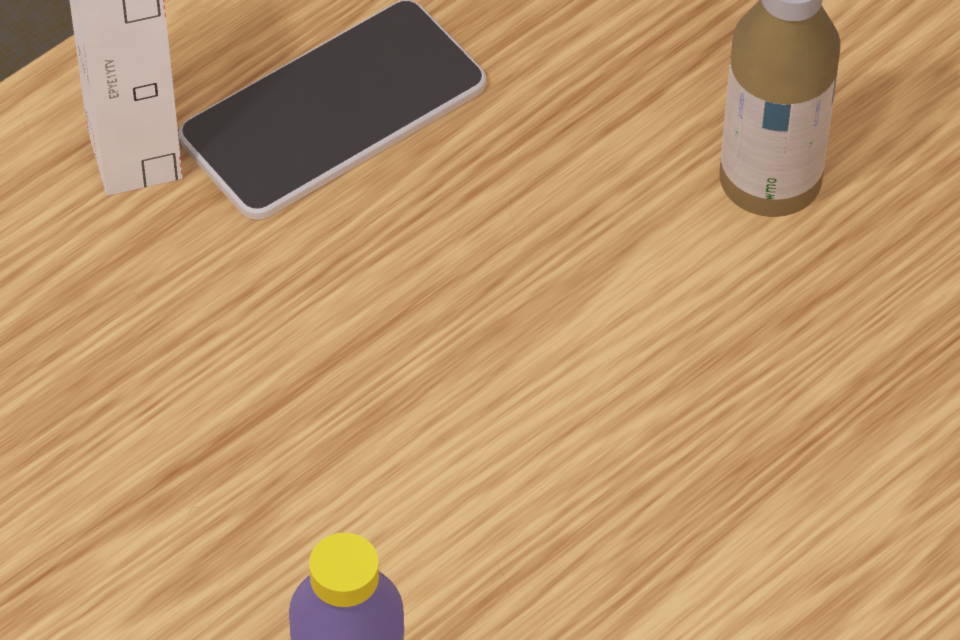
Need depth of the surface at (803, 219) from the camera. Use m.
1.82 metres
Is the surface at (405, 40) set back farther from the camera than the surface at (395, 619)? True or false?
True
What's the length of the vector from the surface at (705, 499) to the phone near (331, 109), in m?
0.30 metres
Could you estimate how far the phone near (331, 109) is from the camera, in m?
1.85 metres
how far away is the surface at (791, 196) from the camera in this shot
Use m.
1.81 metres
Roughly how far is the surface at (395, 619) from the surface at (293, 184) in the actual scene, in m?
0.33 metres
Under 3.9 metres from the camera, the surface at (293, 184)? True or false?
True
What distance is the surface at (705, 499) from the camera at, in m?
1.72 metres
